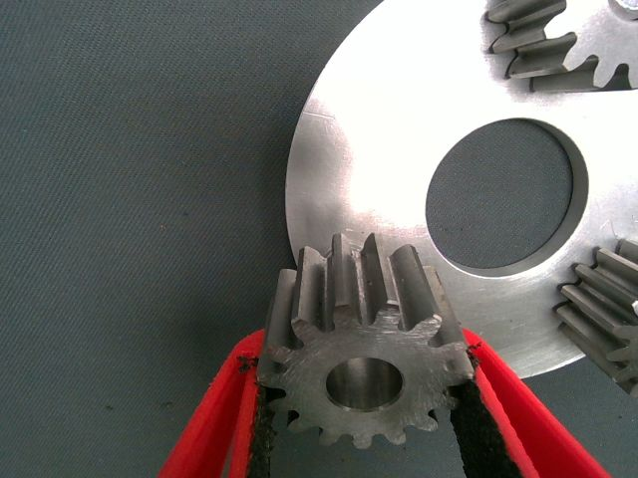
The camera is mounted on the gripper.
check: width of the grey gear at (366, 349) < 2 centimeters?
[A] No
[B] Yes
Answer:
A
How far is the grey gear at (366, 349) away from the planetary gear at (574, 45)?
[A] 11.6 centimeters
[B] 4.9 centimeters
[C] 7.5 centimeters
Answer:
C
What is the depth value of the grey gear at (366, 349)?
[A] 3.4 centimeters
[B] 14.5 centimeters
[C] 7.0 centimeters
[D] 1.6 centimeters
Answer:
C
